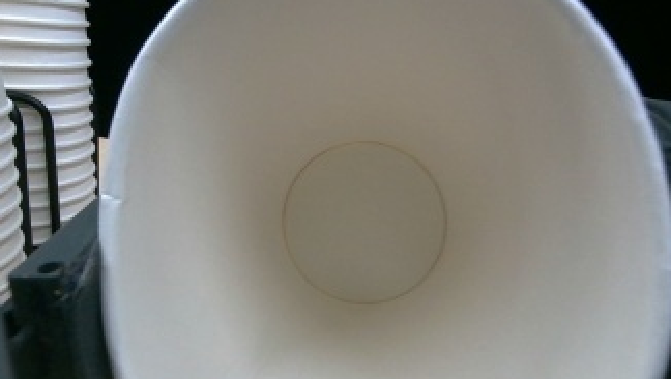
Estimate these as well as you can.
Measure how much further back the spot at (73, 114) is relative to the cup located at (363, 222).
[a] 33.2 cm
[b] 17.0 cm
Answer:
[b]
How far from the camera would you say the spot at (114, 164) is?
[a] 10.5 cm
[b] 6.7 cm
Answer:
[b]
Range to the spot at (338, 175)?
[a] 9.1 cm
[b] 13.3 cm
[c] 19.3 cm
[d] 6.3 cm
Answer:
[b]
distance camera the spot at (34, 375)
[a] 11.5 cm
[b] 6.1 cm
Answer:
[b]
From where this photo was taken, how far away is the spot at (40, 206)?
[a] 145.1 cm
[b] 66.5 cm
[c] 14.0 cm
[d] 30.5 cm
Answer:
[d]
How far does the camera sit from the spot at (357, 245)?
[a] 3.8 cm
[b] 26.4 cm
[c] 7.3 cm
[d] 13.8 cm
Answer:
[d]
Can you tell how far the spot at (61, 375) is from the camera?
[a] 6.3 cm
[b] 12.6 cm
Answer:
[a]
